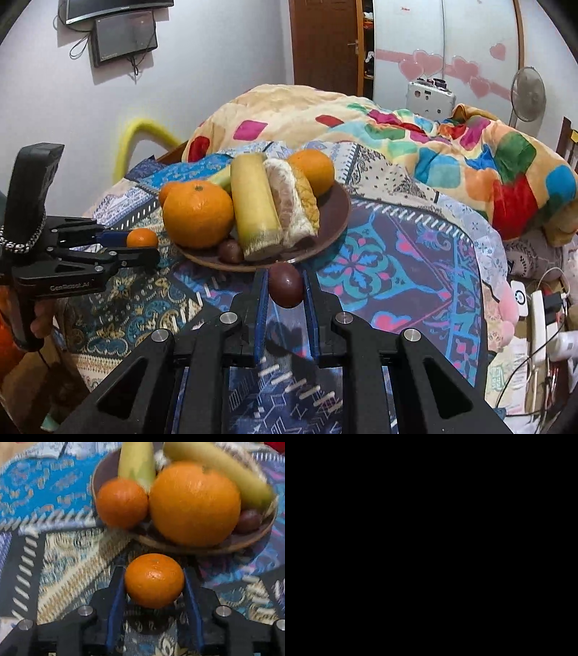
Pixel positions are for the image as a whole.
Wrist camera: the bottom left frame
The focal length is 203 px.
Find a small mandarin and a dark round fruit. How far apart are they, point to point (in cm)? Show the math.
Small mandarin: at (153, 580), depth ≈ 10.0 cm
Dark round fruit: at (248, 520), depth ≈ 15.5 cm
Offset across the image ≈ 8.3 cm
Depth offset = 15.5 - 10.0 = 5.5 cm
Straight-line distance = √(offset across the image² + depth offset²) = √(8.3² + 5.5²) = 10.0 cm
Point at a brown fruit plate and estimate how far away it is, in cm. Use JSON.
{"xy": [220, 547], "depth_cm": 14.2}
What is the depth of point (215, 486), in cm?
12.5
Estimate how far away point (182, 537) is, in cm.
12.9
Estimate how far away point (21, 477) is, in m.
0.217
